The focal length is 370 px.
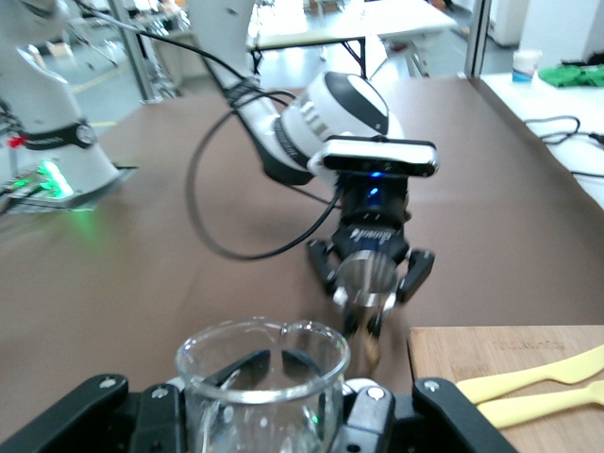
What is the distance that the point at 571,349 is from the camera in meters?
0.366

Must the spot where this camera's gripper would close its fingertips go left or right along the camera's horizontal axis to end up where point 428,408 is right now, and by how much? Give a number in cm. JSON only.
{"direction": "right", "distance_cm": 4.5}

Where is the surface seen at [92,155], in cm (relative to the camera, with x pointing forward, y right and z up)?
(78.4, -45.7, 15.8)

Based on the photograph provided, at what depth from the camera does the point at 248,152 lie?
89.3cm

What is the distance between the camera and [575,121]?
2.740ft

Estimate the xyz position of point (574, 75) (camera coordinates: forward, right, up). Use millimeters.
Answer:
(1042, 777, 441)

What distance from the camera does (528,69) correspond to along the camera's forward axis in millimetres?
1042

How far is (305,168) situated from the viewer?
18.41 inches

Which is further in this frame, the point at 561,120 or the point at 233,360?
the point at 561,120

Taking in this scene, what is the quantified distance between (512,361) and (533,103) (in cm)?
85.0

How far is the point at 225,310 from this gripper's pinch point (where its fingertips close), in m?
0.341

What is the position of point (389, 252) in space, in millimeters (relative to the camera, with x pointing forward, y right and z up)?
(338, 78, -22)

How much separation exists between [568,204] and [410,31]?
186.6 cm

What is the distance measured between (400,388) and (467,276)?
0.195m

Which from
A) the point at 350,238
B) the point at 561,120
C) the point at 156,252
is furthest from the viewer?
the point at 561,120

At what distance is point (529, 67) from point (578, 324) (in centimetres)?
91.2

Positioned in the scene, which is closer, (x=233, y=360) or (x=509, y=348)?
(x=233, y=360)

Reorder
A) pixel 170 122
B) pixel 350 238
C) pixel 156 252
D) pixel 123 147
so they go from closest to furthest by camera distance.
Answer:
pixel 350 238 < pixel 156 252 < pixel 123 147 < pixel 170 122

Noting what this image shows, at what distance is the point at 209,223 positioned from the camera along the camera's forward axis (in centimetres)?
66.0

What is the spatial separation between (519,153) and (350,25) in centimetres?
195.0

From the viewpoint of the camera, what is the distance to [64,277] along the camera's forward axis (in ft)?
1.900

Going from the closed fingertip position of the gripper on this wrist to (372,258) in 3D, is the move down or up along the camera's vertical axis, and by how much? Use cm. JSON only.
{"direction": "up", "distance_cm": 3.3}

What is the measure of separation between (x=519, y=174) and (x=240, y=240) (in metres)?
0.529

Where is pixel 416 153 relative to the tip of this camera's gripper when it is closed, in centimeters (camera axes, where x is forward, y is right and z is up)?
(16.2, 11.1, 12.7)

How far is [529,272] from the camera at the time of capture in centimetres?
48.2

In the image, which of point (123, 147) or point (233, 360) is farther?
point (123, 147)

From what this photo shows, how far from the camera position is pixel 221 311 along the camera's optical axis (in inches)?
19.11
